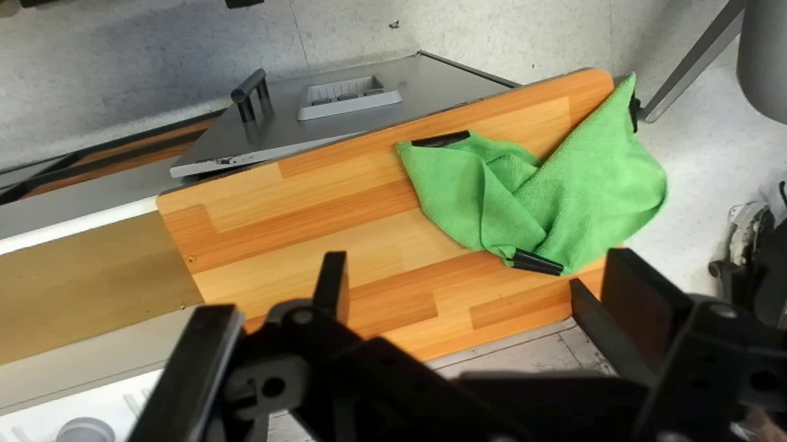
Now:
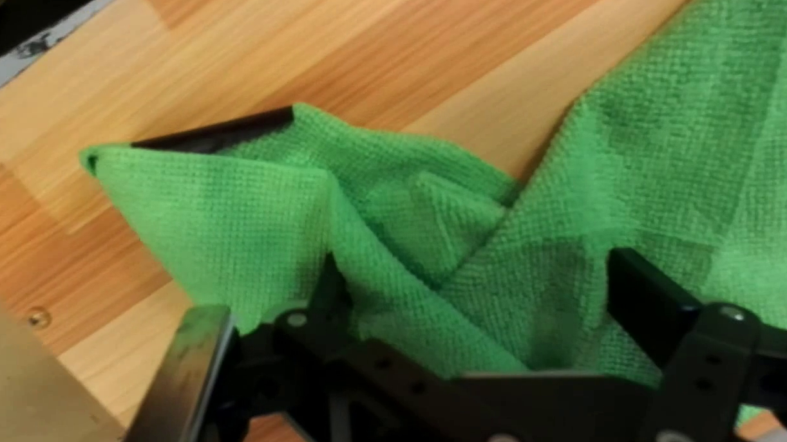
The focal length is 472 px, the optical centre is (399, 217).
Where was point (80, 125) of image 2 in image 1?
[230, 192]
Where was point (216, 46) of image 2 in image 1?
[293, 180]
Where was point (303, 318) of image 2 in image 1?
on the gripper
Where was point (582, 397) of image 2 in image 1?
on the gripper
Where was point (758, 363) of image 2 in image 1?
on the gripper
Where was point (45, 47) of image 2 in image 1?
[227, 162]
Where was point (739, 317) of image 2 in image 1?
on the gripper
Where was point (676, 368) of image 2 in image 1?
on the gripper
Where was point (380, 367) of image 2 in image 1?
on the gripper
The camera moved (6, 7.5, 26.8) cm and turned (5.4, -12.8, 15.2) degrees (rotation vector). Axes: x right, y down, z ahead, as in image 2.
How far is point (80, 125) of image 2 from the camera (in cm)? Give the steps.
In image 1: (230, 192)
Lens distortion: small
Corrected for the turn = (230, 192) rotated by (-5.4, 12.8, -15.2) degrees = (346, 266)
Disparity in x = 346 - 80 = 266 px
Pixels from centre = 346 - 399 = -53 px
Depth = (focal length * move right - pixels from centre * move ahead) / disparity = (472 * 6 - (-53) * 26.8) / 266 = (2832 - (-1420.4)) / 266 = 4252.4 / 266 = 16.0 cm
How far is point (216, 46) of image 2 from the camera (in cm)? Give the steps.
In image 1: (293, 180)
Lens distortion: small
Corrected for the turn = (293, 180) rotated by (-5.4, 12.8, -15.2) degrees = (399, 239)
Disparity in y = 239 - 46 = 193 px
Pixels from centre = 239 - 217 = 22 px
Depth = (focal length * move down - pixels from centre * move ahead) / disparity = (472 * 7.5 - 22 * 26.8) / 193 = (3540 - 589.6) / 193 = 2950.4 / 193 = 15.3 cm
